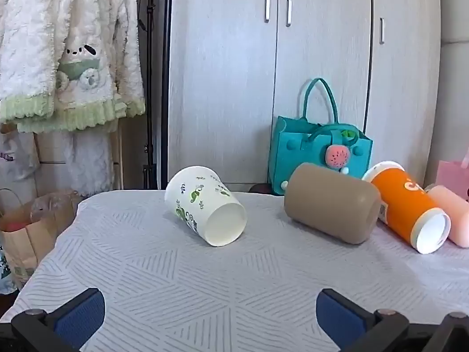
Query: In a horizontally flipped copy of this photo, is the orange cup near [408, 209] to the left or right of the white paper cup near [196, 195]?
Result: left
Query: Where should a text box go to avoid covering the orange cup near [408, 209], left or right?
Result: left
